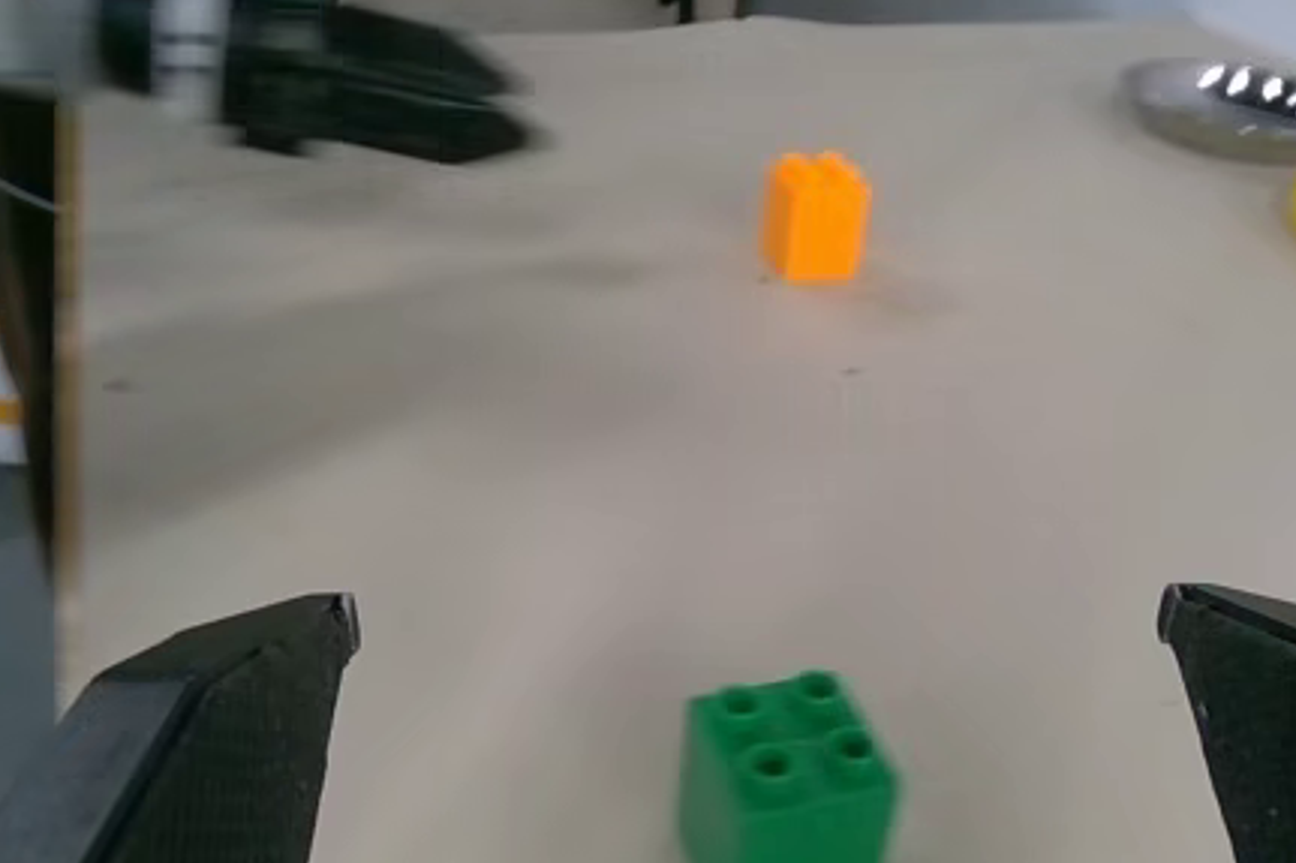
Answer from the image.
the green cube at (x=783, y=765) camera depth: 21.8 cm
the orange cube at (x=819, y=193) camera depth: 46.0 cm
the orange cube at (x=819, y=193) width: 4.0 cm
